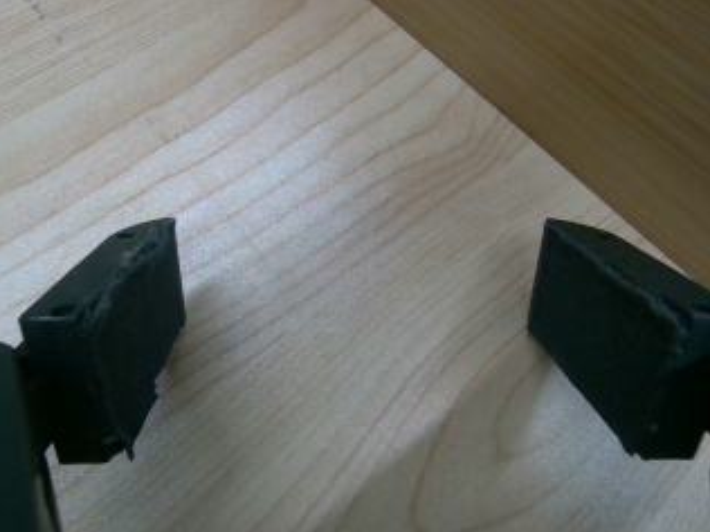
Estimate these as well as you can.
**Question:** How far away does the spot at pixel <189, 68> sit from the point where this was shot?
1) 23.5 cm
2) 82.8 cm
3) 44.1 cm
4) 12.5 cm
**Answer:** 4

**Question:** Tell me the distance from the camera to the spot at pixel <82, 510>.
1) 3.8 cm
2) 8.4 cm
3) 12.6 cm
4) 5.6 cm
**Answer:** 2

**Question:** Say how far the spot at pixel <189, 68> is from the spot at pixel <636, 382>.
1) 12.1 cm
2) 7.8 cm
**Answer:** 1

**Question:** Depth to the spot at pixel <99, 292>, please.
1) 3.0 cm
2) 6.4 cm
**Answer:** 2

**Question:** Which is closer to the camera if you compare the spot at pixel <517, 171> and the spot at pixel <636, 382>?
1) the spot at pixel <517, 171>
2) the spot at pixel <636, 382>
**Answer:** 2

